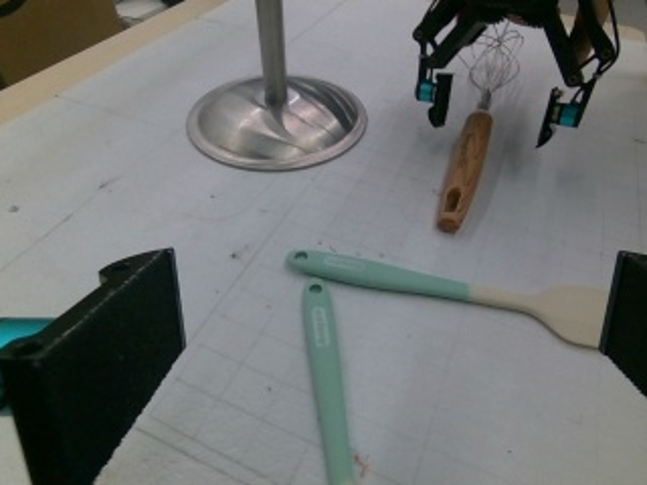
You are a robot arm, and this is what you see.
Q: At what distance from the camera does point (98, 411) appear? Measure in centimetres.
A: Roughly 6.8cm
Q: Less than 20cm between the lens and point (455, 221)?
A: No
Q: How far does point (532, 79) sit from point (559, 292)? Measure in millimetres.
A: Roughly 272mm
